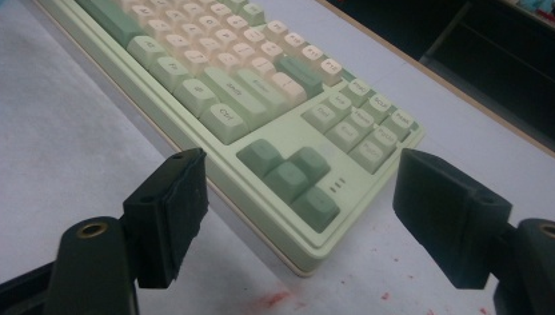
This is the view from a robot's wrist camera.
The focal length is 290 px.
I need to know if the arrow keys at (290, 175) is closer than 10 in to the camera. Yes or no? yes
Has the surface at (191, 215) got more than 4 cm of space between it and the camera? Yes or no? yes
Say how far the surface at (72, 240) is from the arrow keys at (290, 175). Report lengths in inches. 3.8 in
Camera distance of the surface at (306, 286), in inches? 5.5 in
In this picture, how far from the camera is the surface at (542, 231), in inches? 2.4 in
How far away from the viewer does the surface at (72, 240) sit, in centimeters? 6.2 cm
